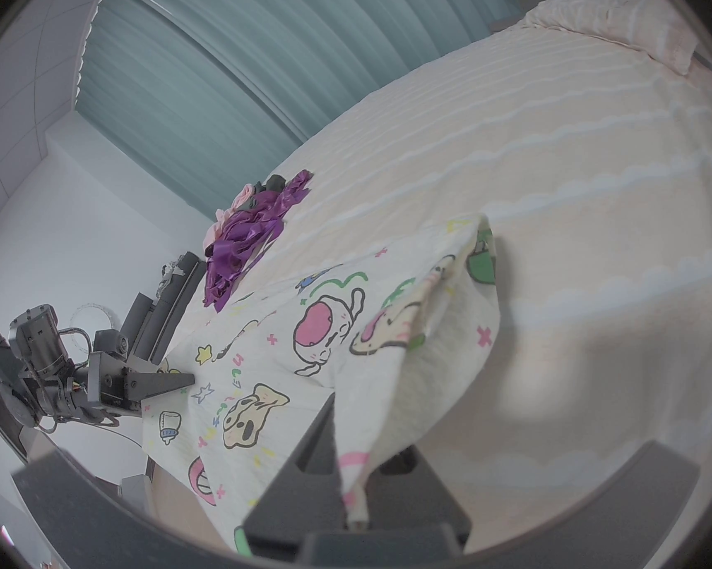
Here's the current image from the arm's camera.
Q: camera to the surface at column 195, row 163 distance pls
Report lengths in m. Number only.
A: 1.51
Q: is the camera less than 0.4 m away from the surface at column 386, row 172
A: Yes
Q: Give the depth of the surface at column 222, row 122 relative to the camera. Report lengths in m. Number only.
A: 1.20
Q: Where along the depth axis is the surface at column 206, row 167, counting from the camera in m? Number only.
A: 1.55
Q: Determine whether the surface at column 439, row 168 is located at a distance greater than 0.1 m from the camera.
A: Yes
